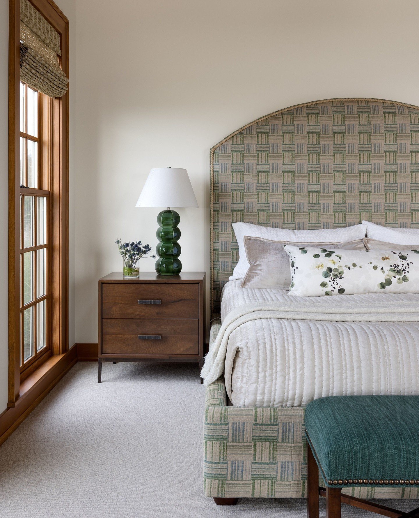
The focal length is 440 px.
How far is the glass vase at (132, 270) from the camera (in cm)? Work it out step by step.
Endpoints: (123, 259), (123, 278)
Real size: about 12.8 cm
Apparent size = 278 - 259 = 19 px
Depth = focal length * real size / apparent size = 440 * 12.8 / 19 = 296.4 cm
